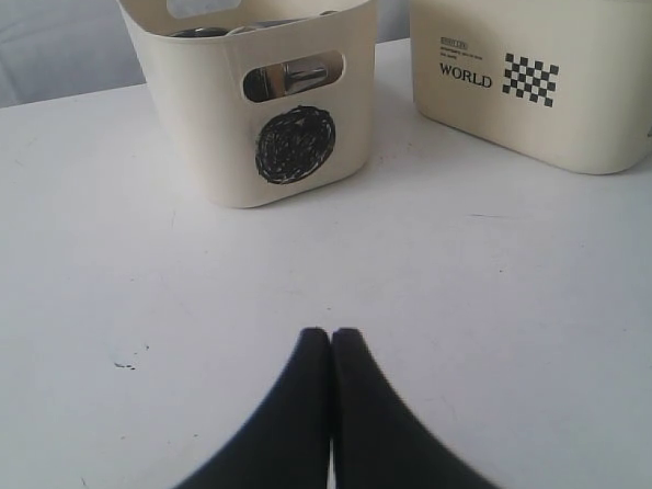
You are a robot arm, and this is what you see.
<question>i need the depth for the surface at (x=592, y=247)
Options: 17 cm | 8 cm | 37 cm</question>
<answer>37 cm</answer>
<question>Range to the surface at (x=479, y=438)?
Options: 12 cm | 27 cm</question>
<answer>27 cm</answer>
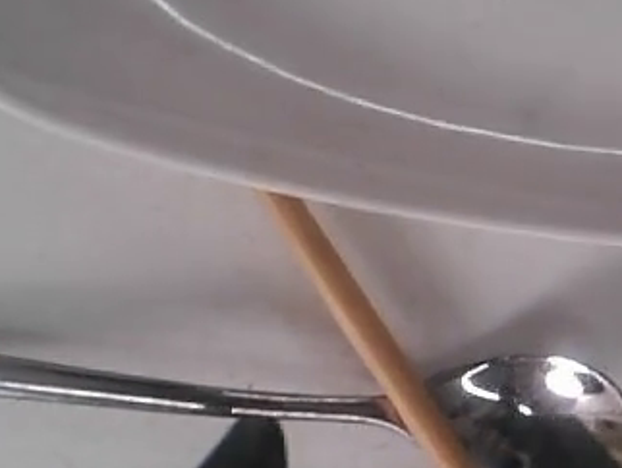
<question>i need the depth for the surface at (x=456, y=192)
Options: 19 cm | 31 cm</question>
<answer>19 cm</answer>
<question>Range to the surface at (x=607, y=409)?
Options: 10 cm | 5 cm | 39 cm | 20 cm</question>
<answer>20 cm</answer>
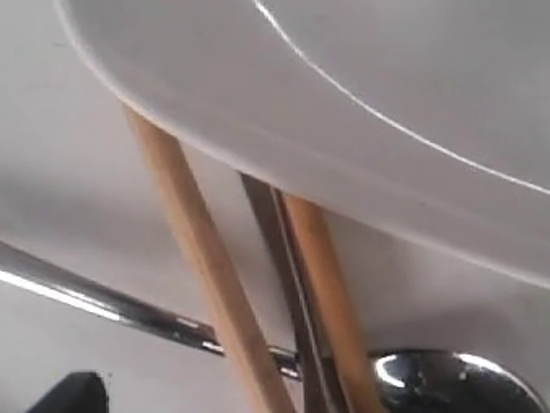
<question>i need the depth for the surface at (x=422, y=91)
Options: 31 cm | 5 cm | 17 cm | 10 cm</question>
<answer>17 cm</answer>
<question>Range to the surface at (x=191, y=121)?
Options: 162 cm | 35 cm | 17 cm | 76 cm</question>
<answer>17 cm</answer>
